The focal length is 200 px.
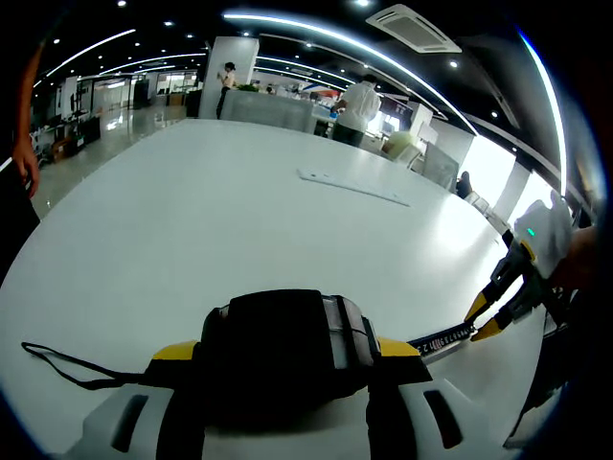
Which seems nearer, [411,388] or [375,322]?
[411,388]

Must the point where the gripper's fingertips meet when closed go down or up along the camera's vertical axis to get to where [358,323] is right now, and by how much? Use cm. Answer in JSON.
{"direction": "up", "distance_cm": 2.4}

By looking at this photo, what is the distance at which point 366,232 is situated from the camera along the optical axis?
27.4 cm

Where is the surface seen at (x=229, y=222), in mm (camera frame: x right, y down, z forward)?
(-77, -21, 225)

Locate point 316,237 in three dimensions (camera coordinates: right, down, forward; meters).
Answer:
(0.024, -0.005, 0.240)

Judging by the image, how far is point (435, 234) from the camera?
0.338 meters

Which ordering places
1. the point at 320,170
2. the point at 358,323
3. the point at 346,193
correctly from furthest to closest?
the point at 320,170 → the point at 346,193 → the point at 358,323

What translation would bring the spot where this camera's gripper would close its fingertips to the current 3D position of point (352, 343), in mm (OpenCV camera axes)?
(18, -20, -49)

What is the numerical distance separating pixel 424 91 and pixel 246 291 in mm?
5873

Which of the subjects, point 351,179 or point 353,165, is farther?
point 353,165

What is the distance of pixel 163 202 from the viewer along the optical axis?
22.5 cm

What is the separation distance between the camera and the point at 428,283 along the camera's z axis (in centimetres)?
22.5

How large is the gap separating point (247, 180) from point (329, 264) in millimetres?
194

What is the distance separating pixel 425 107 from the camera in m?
3.765

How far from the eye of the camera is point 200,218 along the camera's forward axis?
0.220 metres

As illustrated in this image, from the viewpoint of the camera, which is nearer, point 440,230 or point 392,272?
point 392,272

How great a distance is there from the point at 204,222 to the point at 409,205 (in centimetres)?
41.7

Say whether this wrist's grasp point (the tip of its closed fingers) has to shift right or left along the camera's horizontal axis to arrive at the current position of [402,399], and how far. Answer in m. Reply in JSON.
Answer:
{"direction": "right", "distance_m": 0.034}

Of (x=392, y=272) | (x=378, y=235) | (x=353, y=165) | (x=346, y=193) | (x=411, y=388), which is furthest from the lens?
(x=353, y=165)

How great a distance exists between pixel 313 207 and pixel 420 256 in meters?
0.179

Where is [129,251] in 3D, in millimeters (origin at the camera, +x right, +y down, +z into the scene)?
(-172, 11, 158)

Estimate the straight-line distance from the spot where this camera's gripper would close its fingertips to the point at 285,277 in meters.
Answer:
0.076

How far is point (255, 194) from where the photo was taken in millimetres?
283

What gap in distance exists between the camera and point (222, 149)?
40.5 cm

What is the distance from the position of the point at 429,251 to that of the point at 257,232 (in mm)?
274

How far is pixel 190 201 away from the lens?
0.781ft

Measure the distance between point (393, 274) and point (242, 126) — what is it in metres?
0.687
